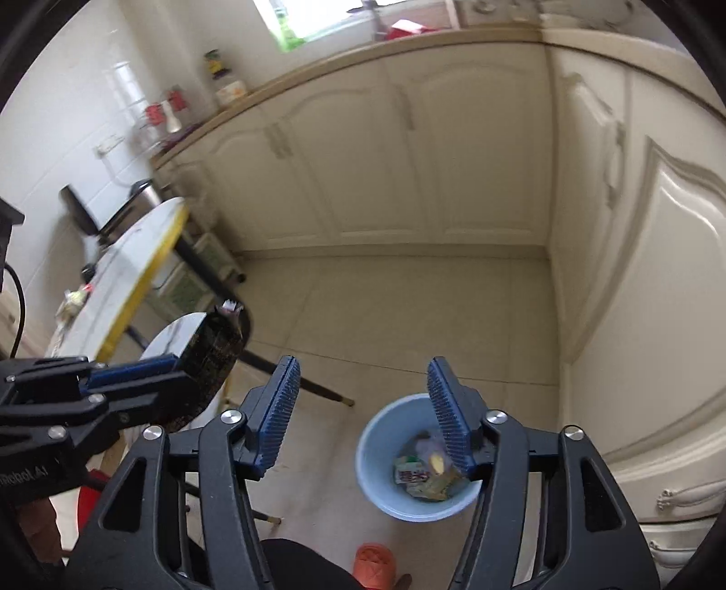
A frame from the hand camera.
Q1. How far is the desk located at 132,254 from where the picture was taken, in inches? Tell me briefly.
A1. In this image, the depth of the desk located at 132,254 is roughly 11.5 inches.

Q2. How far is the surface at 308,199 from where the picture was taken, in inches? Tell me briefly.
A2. In this image, the depth of the surface at 308,199 is roughly 39.2 inches.

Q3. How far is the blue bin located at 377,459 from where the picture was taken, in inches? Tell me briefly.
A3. In this image, the depth of the blue bin located at 377,459 is roughly 19.4 inches.

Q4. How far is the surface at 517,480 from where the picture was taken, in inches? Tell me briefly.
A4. In this image, the depth of the surface at 517,480 is roughly 1.9 inches.

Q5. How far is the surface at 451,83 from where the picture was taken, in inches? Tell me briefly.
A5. In this image, the depth of the surface at 451,83 is roughly 20.3 inches.

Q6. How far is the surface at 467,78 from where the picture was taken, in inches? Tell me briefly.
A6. In this image, the depth of the surface at 467,78 is roughly 19.3 inches.

